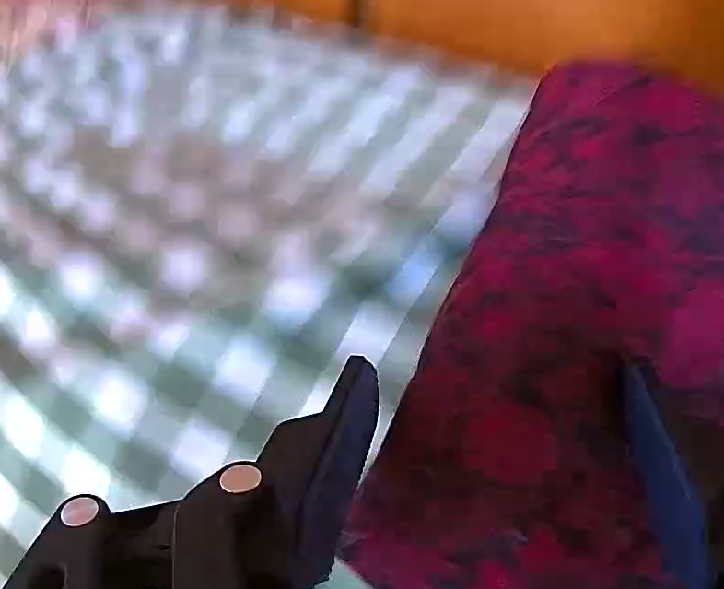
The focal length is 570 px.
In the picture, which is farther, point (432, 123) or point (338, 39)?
point (338, 39)

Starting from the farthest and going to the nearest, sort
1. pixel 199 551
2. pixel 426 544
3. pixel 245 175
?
pixel 245 175
pixel 426 544
pixel 199 551

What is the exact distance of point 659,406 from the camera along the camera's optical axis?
0.295 feet

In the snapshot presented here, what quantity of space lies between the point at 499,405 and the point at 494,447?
0.010 metres

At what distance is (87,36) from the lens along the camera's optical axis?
1.075 feet

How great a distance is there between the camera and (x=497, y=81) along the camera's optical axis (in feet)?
0.996

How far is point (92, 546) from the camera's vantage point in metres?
0.069

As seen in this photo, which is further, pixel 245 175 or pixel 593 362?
pixel 245 175

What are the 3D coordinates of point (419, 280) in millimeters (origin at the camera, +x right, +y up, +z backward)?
(21, 5, -205)

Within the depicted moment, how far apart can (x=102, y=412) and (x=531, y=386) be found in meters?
0.139

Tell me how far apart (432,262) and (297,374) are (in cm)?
6.5

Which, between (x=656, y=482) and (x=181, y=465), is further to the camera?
(x=181, y=465)

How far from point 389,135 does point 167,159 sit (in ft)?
0.361

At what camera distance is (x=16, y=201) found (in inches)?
9.39

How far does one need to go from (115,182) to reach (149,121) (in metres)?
0.050

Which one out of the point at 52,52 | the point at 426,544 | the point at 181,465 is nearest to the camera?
the point at 426,544

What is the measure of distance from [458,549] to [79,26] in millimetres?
390

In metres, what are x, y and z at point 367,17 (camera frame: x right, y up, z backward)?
(-0.003, 0.178, -0.344)

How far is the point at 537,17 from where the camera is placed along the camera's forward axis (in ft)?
0.940

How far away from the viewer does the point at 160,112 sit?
287 mm

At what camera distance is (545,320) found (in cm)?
13.7

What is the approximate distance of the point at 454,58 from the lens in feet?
1.108

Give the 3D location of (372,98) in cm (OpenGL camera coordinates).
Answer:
(0.3, 10.4, -29.5)
